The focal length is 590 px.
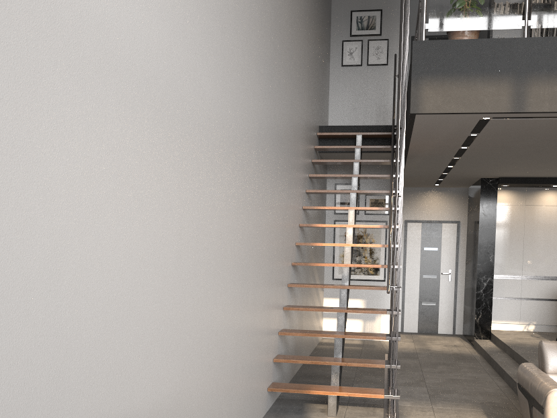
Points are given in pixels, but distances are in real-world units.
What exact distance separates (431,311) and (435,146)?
4.78 m

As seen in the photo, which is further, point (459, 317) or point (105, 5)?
point (459, 317)

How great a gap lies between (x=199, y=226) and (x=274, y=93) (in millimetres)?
2395

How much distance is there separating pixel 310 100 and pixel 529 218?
423 centimetres

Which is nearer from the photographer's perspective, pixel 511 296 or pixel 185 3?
pixel 185 3

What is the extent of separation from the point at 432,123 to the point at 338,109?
453 cm

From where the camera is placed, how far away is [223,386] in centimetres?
373

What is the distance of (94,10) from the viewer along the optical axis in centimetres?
216

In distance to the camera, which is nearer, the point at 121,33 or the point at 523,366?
the point at 121,33

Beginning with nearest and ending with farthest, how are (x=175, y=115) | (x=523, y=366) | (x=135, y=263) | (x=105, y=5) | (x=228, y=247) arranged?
(x=105, y=5)
(x=135, y=263)
(x=175, y=115)
(x=228, y=247)
(x=523, y=366)

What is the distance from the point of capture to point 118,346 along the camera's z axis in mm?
2277

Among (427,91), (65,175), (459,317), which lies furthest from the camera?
(459,317)

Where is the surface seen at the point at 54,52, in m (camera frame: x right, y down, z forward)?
(-0.69, -0.47, 1.91)

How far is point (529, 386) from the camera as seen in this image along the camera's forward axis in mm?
4080

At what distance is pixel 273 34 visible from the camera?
5.28 m

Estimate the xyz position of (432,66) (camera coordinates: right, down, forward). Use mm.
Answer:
(1292, -1178, 5091)

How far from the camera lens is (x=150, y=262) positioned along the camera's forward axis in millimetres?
2597

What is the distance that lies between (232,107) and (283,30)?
2.10 metres

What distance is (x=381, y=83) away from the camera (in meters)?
9.78

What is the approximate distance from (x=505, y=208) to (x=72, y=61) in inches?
337

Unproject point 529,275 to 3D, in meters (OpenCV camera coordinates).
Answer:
(4.02, 1.06, 9.25)

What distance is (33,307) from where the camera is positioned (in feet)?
5.71

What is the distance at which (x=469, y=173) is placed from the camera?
28.4ft
